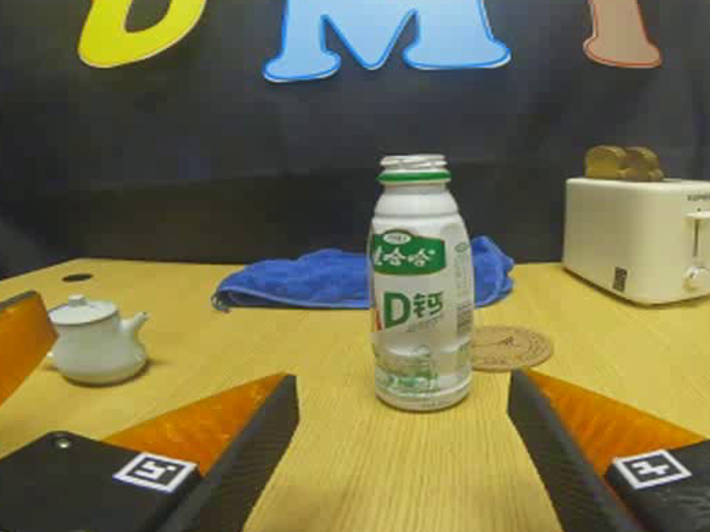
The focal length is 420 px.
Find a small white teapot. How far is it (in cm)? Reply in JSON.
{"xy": [97, 353], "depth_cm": 25.2}
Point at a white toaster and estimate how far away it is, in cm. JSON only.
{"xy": [645, 227], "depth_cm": 37.5}
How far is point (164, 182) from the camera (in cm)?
61.6
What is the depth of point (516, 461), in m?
0.18
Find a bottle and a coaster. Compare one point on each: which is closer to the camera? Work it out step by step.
Bottle: pixel (420, 244), depth ≈ 22.8 cm
Coaster: pixel (505, 346), depth ≈ 32.2 cm
Depths: 22.8 < 32.2
Closer: bottle
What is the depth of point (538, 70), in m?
0.51
